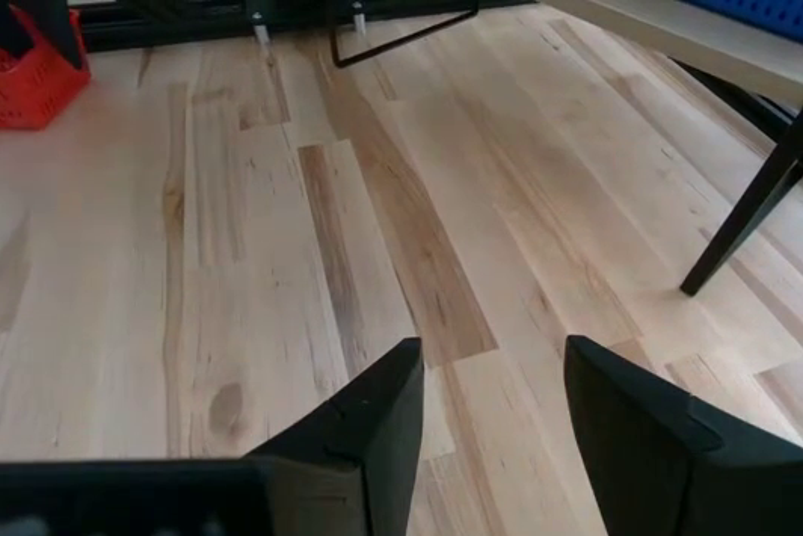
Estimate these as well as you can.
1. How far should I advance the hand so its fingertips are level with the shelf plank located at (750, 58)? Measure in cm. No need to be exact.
15
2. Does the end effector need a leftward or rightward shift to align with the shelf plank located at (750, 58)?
right
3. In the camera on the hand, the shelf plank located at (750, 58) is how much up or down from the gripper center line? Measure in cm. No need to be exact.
7 up
